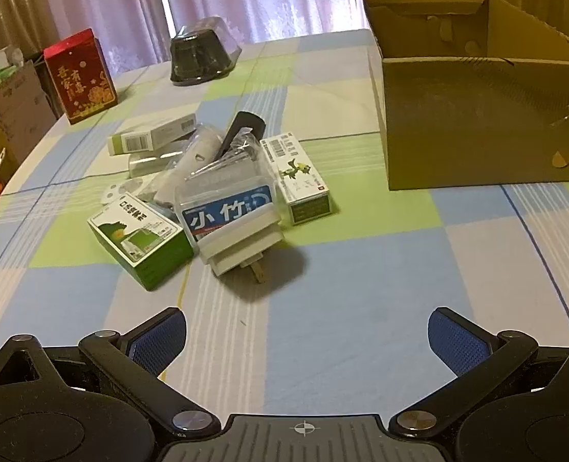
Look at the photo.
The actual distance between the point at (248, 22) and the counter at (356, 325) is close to 158.1 cm.
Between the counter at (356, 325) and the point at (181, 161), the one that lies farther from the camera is the point at (181, 161).
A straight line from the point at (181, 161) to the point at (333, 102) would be 22.8 cm long.
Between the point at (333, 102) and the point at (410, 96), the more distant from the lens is the point at (333, 102).
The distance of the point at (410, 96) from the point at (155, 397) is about 28.6 cm.
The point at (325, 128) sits 45.7 cm from the camera.
